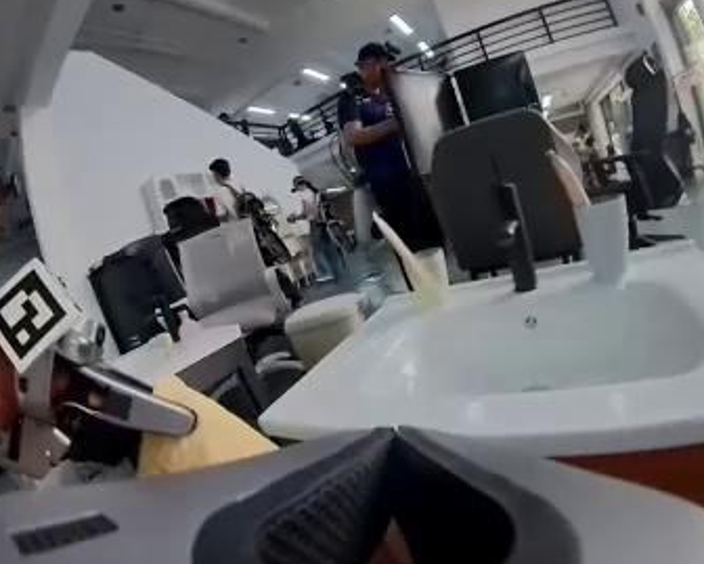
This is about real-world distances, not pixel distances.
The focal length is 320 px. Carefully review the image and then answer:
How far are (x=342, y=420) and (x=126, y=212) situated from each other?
3.706 metres

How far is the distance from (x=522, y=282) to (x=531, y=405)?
0.294 meters

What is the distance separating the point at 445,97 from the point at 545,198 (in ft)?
2.776

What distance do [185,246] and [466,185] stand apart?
1.528 metres

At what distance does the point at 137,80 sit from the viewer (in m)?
3.180

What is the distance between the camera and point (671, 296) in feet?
0.913

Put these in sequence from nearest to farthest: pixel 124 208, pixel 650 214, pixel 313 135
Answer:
pixel 650 214, pixel 124 208, pixel 313 135

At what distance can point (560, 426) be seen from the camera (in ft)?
0.639

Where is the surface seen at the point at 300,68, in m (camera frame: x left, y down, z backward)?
(1.189, -4.481, -5.908)

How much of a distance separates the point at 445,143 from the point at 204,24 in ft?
23.647

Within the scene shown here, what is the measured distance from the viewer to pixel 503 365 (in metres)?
0.441

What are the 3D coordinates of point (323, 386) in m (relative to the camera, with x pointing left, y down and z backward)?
(0.039, 0.140, -0.414)

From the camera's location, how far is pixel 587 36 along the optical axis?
352.8 cm

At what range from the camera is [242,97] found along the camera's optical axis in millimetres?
6594

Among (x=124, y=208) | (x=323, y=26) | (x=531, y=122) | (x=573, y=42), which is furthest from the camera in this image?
(x=323, y=26)

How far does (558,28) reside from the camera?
151.57 inches

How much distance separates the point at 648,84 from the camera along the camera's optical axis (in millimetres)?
1033

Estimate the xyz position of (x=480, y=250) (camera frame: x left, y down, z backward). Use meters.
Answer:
(-0.383, -0.094, -0.885)

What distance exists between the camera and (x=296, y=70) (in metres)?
5.956

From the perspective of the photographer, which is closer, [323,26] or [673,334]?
[673,334]

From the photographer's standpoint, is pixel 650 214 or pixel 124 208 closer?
pixel 650 214

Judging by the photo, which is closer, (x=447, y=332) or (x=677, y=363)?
(x=677, y=363)

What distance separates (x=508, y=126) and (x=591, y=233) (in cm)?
44.7
